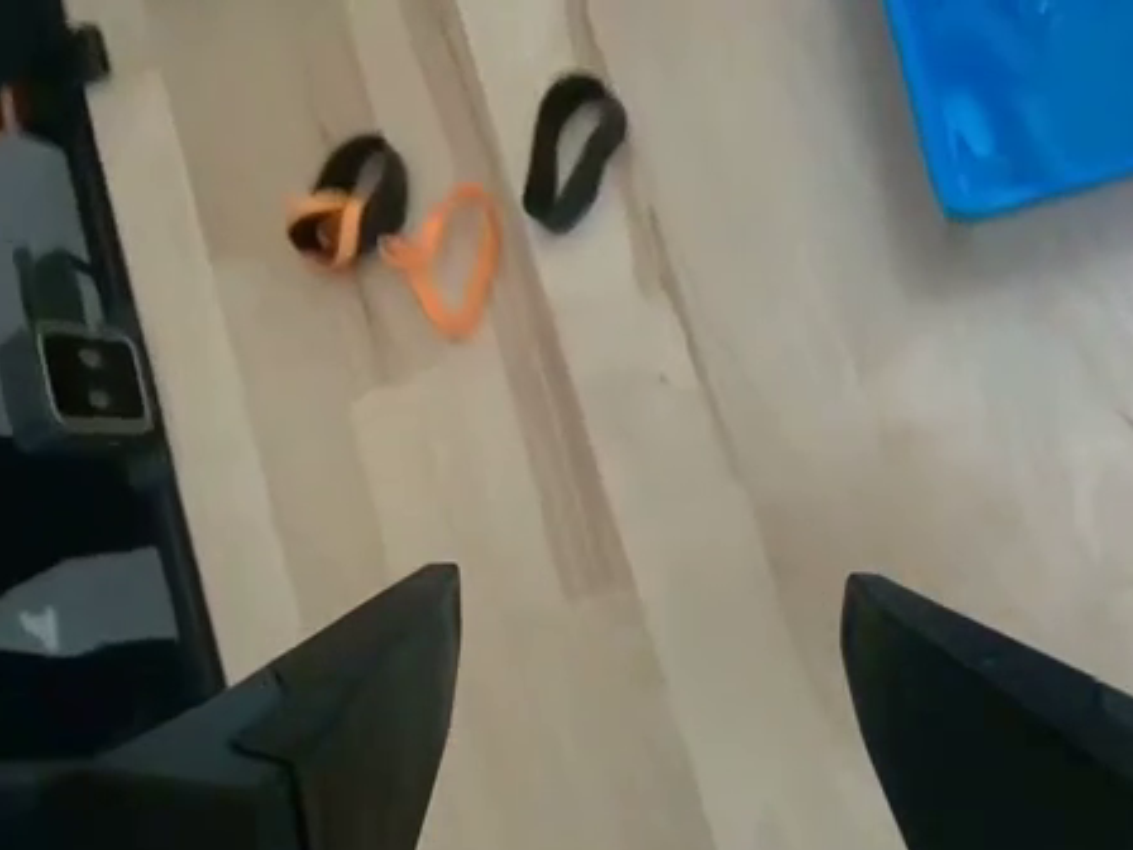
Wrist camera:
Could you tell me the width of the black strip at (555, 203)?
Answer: My estimate is 2.7 cm.
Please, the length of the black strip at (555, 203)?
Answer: My estimate is 5.2 cm.
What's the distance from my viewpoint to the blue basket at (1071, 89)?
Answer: Roughly 25.0 cm from the viewpoint.
